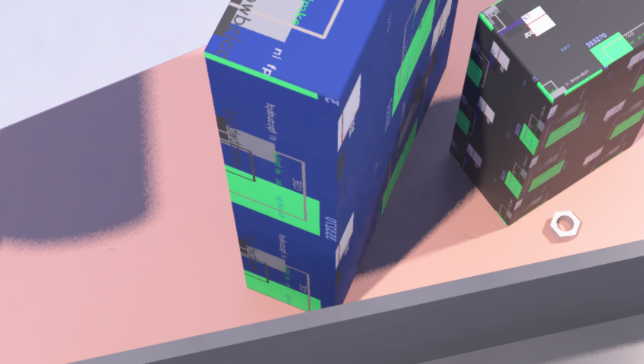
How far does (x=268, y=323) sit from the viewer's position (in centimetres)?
61.7

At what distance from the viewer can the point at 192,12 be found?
1891mm

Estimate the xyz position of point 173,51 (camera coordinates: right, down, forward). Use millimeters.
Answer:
(-222, -196, 1864)

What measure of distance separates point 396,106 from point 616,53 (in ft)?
0.37

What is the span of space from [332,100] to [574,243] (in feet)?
1.07

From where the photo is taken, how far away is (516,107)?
0.65m

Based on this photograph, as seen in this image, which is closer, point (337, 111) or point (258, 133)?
point (337, 111)

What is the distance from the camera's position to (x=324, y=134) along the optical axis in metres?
0.51

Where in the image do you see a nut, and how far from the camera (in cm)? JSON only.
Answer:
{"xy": [566, 218], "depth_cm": 76.3}

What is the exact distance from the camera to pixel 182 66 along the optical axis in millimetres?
811

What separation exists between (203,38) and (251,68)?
140.8cm

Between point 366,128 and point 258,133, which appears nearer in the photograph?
point 258,133

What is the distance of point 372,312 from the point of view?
619 millimetres

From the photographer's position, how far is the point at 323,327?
0.62 meters

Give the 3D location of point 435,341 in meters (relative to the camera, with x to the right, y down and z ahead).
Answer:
(0.063, 0.089, 0.692)

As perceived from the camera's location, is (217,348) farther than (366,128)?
Yes

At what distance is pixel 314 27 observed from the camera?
49.0 cm

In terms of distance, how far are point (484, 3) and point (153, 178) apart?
0.25 metres
